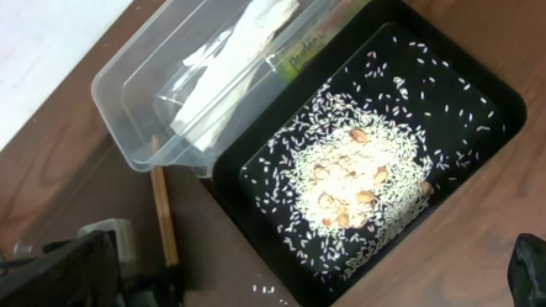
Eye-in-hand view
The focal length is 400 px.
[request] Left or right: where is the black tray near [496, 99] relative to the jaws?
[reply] Going by the photo, right.
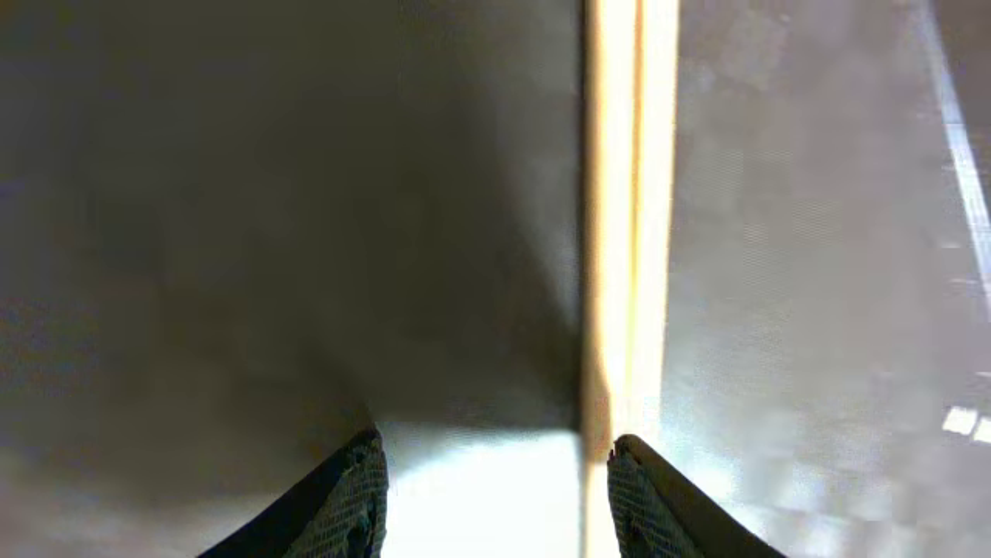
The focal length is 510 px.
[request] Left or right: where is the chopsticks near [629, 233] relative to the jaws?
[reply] Going by the photo, right.
